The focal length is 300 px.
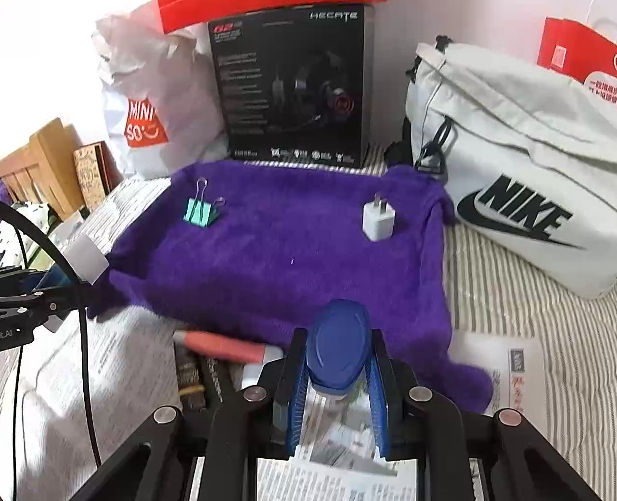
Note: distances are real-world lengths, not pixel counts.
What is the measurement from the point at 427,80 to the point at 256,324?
0.278m

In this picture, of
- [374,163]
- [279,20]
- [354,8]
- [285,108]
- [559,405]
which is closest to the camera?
[559,405]

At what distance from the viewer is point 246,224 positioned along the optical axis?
33.1 cm

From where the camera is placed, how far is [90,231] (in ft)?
1.234

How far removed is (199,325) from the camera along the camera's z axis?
233 millimetres

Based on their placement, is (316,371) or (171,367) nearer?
(316,371)

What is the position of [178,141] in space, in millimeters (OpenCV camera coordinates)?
(-196, -161, 388)

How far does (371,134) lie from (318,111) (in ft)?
0.425

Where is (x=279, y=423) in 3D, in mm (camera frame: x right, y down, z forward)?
(-8, 44, 66)

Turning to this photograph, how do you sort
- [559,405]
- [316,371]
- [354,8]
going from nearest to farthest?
[316,371] < [559,405] < [354,8]

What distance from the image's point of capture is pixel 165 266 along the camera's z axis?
29.8cm

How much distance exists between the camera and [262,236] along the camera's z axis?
31.4 cm

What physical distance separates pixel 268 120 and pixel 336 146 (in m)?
0.104

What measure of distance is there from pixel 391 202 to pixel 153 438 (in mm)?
308

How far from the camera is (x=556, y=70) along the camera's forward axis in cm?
21.2

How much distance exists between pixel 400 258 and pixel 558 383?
0.637 ft

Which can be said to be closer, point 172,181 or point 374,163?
point 172,181

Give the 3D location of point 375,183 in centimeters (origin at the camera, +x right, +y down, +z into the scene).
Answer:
(7.4, -7.5, 31.9)

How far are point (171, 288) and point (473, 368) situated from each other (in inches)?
10.78

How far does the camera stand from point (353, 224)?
0.316 metres

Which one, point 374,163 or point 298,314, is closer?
point 298,314

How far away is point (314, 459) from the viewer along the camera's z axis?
0.162 meters

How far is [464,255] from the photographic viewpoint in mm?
276
